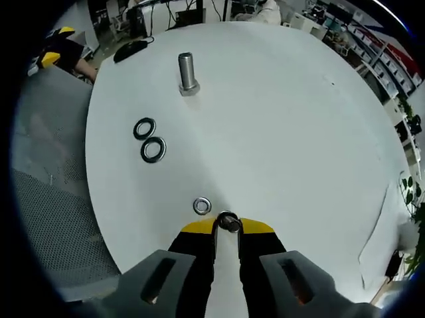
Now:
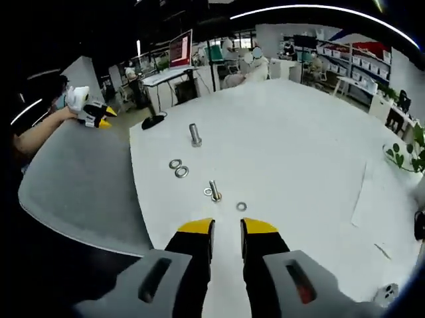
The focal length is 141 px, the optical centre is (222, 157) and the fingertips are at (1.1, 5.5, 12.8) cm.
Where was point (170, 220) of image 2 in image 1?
[133, 242]
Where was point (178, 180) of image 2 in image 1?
[147, 168]
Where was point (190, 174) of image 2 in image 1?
[168, 158]
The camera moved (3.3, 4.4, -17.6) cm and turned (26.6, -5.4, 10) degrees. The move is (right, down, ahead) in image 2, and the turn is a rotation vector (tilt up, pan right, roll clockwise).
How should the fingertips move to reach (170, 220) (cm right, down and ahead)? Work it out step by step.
Same point in image 1: (133, 242)
Lens distortion: too large to triangulate
Depth by eye ≈ 24.0 cm
Right of the camera ≈ -10.1 cm
Down from the camera ≈ 12.2 cm
Offset = (right, down, depth) − fingertips = (-10.1, 12.2, 24.0) − (1.1, 5.5, 12.8) = (-11.2, 6.7, 11.2) cm
If I closed now, would that point be between the fingertips? no
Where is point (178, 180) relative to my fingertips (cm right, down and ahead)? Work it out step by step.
Same point in image 1: (147, 168)
Lens distortion: small
Corrected for the turn = (147, 168) rotated by (-26.6, 5.4, -10) degrees = (161, 254)
Shift in y = 254 − 180 = 74 px
Pixels from centre = 254 − 157 = 97 px
Depth = (focal length × move down − pixels from centre × move ahead) ÷ shift = (141 × 4.4 − 97 × (-17.6)) ÷ 74 = (620.4 − (-1707.2)) ÷ 74 = 2327.6 ÷ 74 = 31.5 cm
Right of the camera ≈ -10.2 cm
Down from the camera ≈ 5.4 cm
Offset = (right, down, depth) − fingertips = (-10.2, 5.4, 31.5) − (1.1, 5.5, 12.8) = (-11.3, -0.1, 18.7) cm
If I closed now, would that point be between the fingertips? no
